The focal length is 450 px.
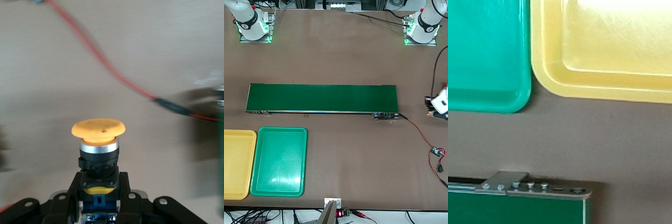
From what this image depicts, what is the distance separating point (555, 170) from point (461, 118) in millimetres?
120

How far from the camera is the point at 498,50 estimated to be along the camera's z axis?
507 millimetres

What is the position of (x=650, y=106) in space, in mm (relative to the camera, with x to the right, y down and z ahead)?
(96, -6, 470)

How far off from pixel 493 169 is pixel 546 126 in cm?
8.2

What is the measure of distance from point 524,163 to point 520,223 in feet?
0.269

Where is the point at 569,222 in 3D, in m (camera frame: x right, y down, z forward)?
(0.010, 0.110, 0.446)

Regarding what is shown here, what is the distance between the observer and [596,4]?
1.537 feet

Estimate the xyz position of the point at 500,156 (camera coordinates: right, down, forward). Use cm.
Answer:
(-6.4, 5.1, 52.8)

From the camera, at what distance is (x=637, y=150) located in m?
0.482

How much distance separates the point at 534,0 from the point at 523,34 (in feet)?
0.116

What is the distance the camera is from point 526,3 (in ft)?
1.539

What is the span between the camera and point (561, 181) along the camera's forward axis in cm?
51.3

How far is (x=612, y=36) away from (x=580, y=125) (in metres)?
0.102

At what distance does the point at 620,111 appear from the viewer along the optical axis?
18.92 inches

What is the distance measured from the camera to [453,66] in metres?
0.524

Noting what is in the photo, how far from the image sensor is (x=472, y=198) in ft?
1.535

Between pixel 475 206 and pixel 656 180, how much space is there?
189mm

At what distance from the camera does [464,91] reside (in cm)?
51.9
